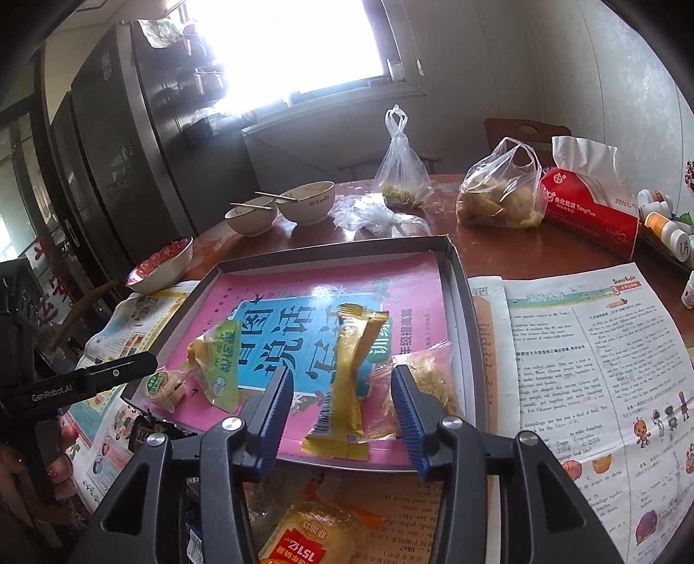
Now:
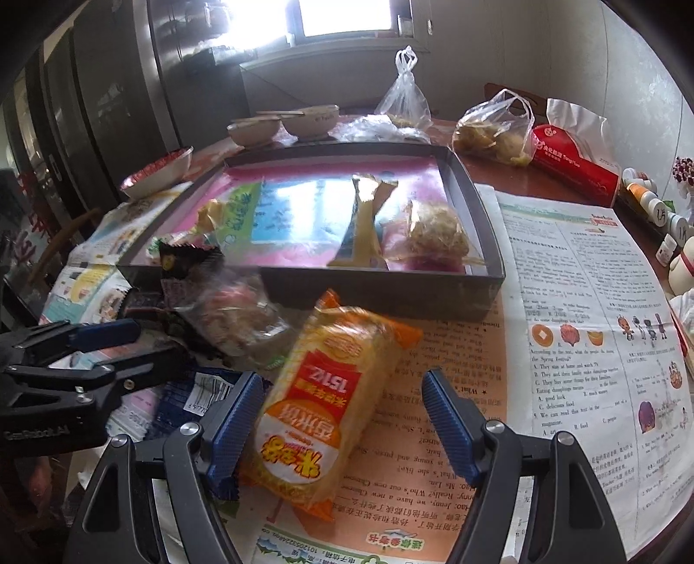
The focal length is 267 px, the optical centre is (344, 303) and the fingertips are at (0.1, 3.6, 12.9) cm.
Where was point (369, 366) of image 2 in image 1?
[334, 545]
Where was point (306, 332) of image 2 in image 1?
[286, 517]
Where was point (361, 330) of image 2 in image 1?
[329, 518]
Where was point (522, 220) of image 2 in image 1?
[534, 319]
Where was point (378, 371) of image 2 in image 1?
[344, 546]
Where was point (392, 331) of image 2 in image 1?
[357, 519]
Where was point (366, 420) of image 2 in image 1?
out of view
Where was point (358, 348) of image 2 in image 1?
[324, 532]
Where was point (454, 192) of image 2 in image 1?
[455, 300]
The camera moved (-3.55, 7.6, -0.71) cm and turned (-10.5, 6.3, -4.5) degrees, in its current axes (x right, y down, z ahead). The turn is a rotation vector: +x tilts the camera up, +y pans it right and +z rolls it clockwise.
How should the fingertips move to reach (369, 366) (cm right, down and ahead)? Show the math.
In image 1: (334, 545)
Lens distortion: too large to triangulate
Depth by eye ≈ 12.2 cm
Right of the camera = (x - centre x) * depth / focal length = (369 - 344) * 12.2 / 267 = 1.1 cm
Down from the camera = (y - centre y) * depth / focal length = (366 - 303) * 12.2 / 267 = 2.9 cm
From the fingertips = (right, down, depth) - fingertips = (1.1, 2.9, 12.2) - (0.1, 3.6, 12.9) = (1.0, -0.7, -0.7) cm
Between the fingers? yes
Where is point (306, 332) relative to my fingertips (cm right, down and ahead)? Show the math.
In image 1: (286, 517)
Lens distortion: too large to triangulate
Depth by eye ≈ 13.4 cm
Right of the camera = (x - centre x) * depth / focal length = (306 - 344) * 13.4 / 267 = -1.9 cm
Down from the camera = (y - centre y) * depth / focal length = (332 - 303) * 13.4 / 267 = 1.5 cm
From the fingertips = (right, down, depth) - fingertips = (-1.9, 1.5, 13.4) - (0.1, 3.6, 12.9) = (-2.0, -2.1, 0.5) cm
Between the fingers? no
